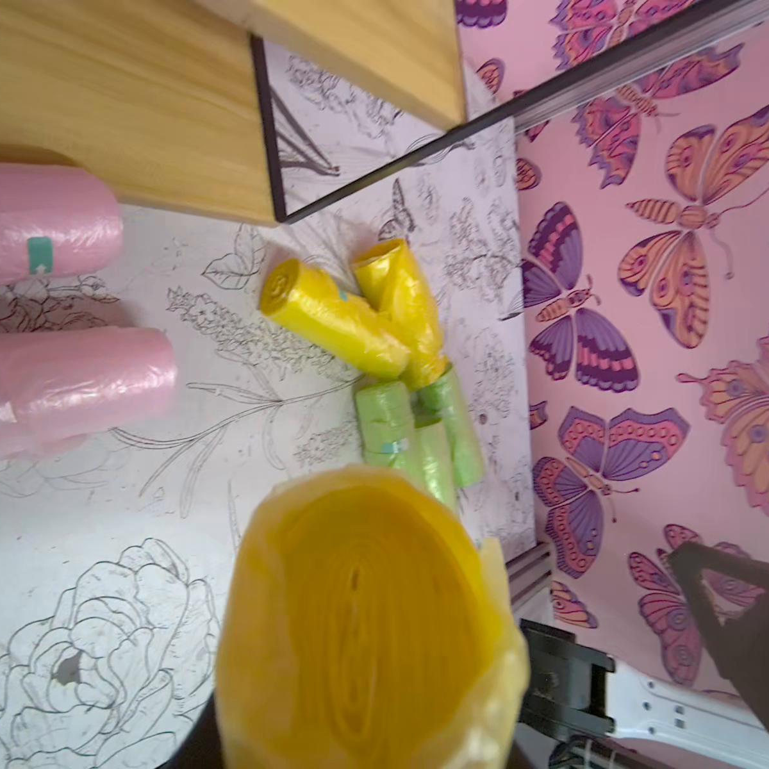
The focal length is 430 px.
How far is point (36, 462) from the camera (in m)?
0.233
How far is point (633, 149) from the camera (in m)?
0.704
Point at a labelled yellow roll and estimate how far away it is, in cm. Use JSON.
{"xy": [329, 316], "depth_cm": 34.0}
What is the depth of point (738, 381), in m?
0.599
